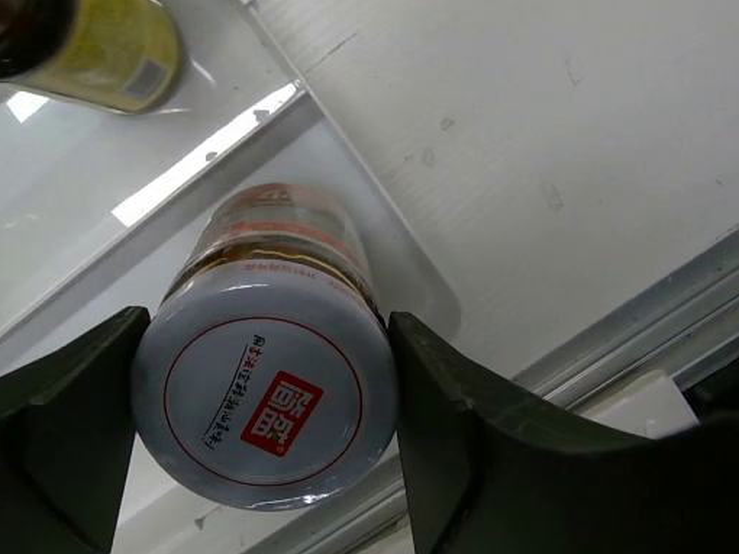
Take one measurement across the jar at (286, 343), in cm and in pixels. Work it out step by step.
True size ≈ 5.7 cm
Endpoints: (132, 385), (380, 319)
Size in the image = √((380 - 132)² + (385 - 319)²) = 257 px
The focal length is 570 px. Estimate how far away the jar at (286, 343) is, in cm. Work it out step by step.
Depth = focal length × true size / size in the image = 570 × 5.7 / 257 = 12.6 cm
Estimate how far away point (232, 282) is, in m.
0.122
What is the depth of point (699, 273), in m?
0.234
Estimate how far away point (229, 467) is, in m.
0.128
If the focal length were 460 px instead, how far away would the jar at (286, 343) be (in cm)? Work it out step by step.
Depth = focal length × true size / size in the image = 460 × 5.7 / 257 = 10.2 cm
